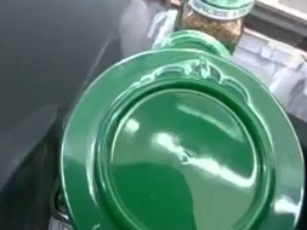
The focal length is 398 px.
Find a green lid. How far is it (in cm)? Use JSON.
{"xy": [183, 150], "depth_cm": 7.4}
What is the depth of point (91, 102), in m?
0.081
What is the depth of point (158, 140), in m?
0.075
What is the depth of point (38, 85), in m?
0.318
